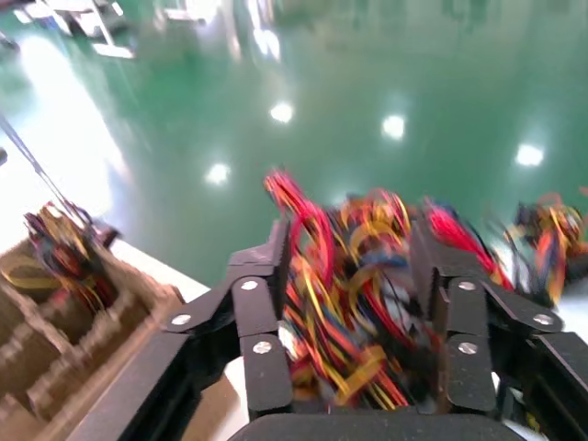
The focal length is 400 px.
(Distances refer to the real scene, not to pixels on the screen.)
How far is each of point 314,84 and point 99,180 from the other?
1.542 metres

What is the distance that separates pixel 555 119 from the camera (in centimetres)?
209.4

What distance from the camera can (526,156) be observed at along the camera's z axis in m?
1.941

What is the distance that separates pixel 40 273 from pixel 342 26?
358.1cm

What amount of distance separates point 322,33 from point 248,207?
7.195 feet

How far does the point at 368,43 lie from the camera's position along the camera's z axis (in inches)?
126.31

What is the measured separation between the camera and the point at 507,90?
2.384 m

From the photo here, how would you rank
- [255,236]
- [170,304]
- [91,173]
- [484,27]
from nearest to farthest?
[170,304] → [255,236] → [91,173] → [484,27]

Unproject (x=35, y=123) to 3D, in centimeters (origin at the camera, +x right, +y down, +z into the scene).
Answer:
(-187.6, -70.7, 305.7)

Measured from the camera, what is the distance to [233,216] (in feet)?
6.683

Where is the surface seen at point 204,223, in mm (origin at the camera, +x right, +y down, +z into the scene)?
(-438, 16, 2023)

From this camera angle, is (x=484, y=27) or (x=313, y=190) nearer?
(x=313, y=190)

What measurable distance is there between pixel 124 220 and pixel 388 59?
84.78 inches

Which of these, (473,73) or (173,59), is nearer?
(473,73)

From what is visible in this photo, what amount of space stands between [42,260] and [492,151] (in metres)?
2.089

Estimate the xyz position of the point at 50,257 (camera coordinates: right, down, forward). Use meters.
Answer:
(-0.279, 0.043, 0.479)

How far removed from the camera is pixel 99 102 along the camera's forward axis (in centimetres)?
316.7

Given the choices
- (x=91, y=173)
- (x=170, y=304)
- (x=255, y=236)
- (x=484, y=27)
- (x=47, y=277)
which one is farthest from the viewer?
(x=484, y=27)

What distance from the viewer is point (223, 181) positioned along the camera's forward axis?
2.244 meters

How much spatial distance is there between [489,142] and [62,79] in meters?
3.504

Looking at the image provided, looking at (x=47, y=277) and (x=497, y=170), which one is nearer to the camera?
(x=47, y=277)

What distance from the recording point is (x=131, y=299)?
0.504 meters

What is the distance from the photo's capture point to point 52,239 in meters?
0.555
